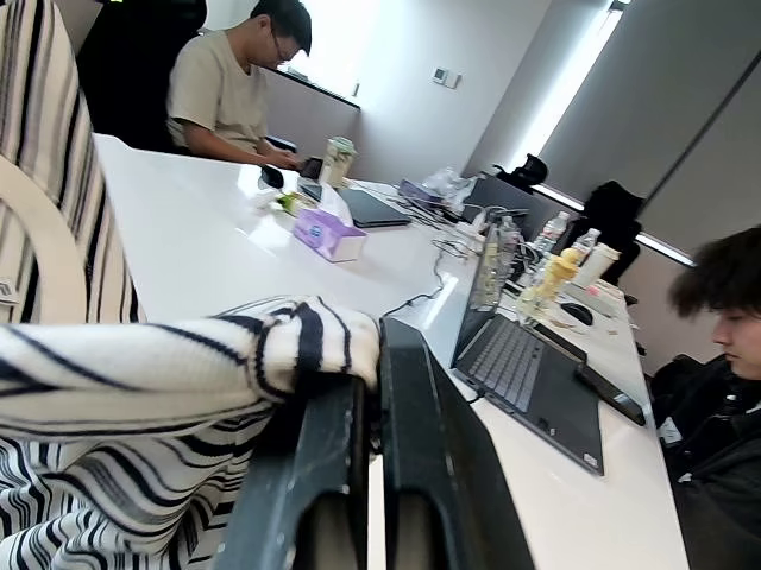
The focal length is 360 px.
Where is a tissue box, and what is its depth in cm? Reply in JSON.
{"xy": [339, 242], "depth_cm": 73.0}
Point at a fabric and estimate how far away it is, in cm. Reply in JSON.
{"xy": [215, 95], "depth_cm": 127.1}
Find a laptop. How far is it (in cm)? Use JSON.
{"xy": [521, 368], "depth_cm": 68.7}
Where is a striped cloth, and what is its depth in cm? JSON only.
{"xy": [133, 422], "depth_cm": 7.3}
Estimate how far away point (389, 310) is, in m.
0.682
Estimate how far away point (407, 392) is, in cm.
6.3
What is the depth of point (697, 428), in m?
0.688
